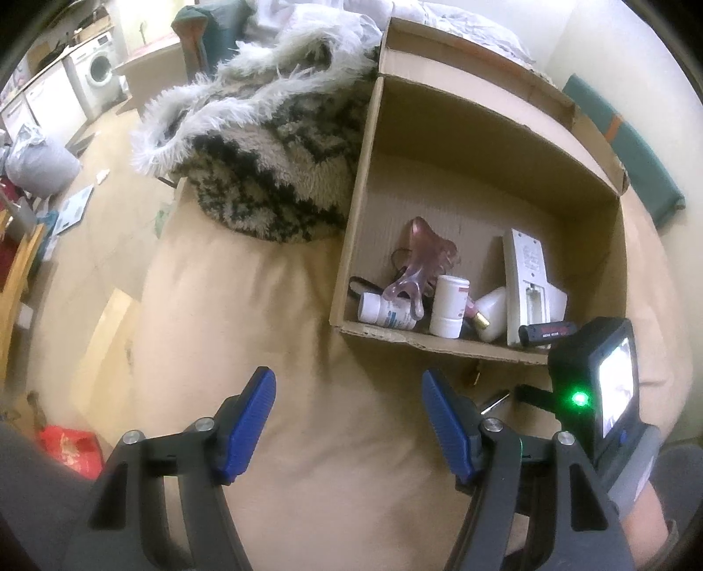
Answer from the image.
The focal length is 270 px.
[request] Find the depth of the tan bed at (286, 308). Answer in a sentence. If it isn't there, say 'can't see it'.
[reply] The tan bed at (286, 308) appears at a camera distance of 225 millimeters.
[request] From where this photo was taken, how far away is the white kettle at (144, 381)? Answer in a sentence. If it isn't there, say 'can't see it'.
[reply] can't see it
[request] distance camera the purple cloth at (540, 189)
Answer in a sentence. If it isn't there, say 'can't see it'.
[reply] can't see it
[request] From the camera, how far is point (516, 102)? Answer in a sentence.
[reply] Looking through the camera, point (516, 102) is about 200 millimeters away.
